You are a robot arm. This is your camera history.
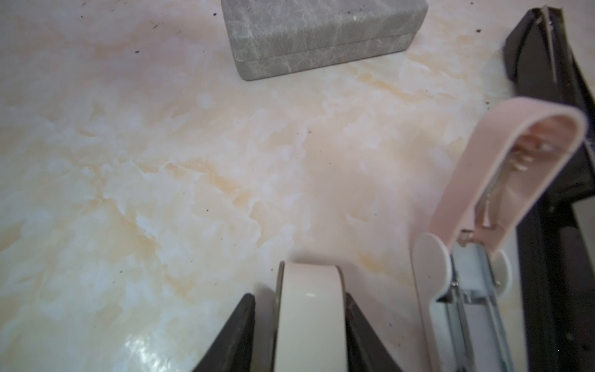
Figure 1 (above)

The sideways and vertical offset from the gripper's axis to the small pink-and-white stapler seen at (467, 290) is 7 cm right and 1 cm up.
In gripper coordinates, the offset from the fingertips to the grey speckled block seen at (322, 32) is 2 cm right, 11 cm up and 12 cm forward.
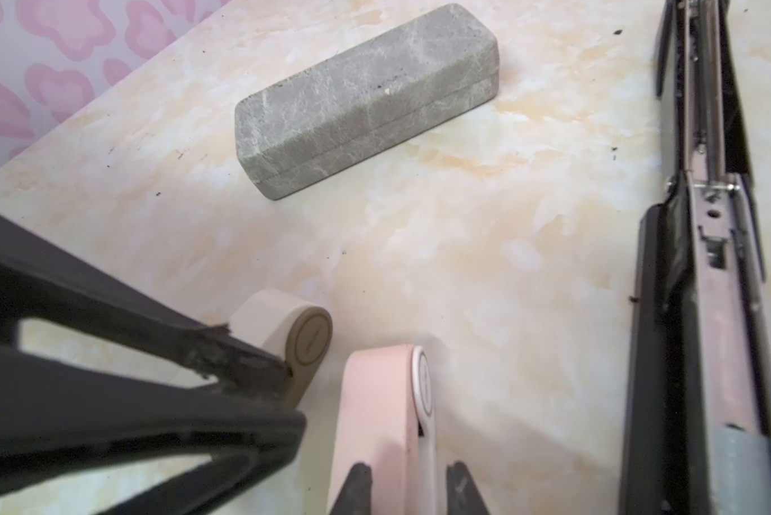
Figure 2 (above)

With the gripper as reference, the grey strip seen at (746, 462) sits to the right.
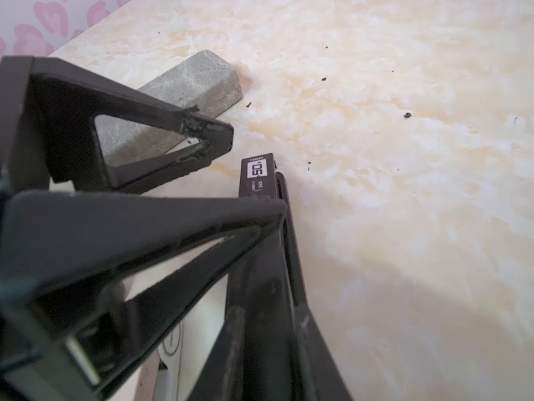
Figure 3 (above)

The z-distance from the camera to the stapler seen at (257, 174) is 17 cm.
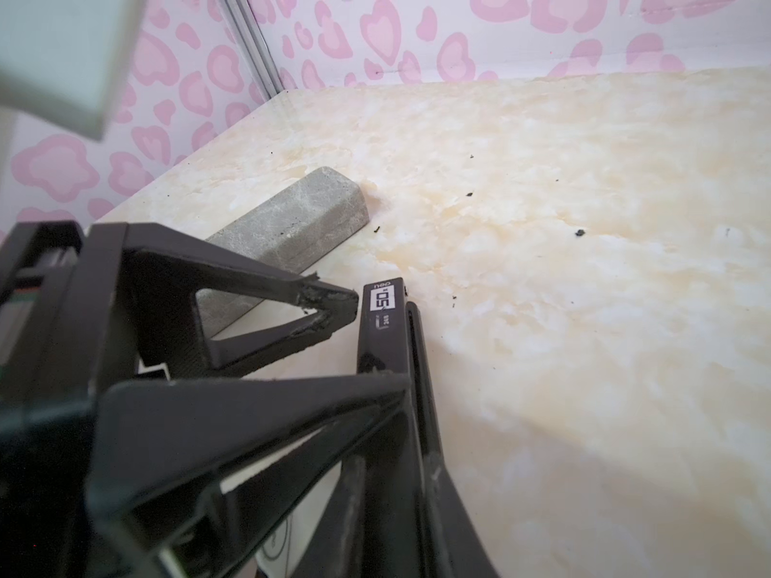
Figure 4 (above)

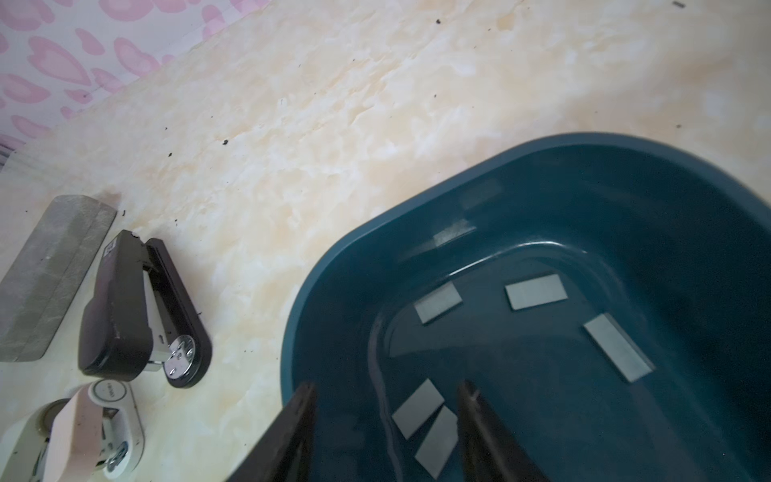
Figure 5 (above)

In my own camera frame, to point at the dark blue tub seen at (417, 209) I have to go up.
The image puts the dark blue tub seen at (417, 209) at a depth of 11 cm.
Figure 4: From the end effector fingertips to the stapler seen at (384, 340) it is 6 cm.
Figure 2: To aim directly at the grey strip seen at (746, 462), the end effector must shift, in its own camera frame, up.
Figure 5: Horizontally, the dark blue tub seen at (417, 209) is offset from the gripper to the right.
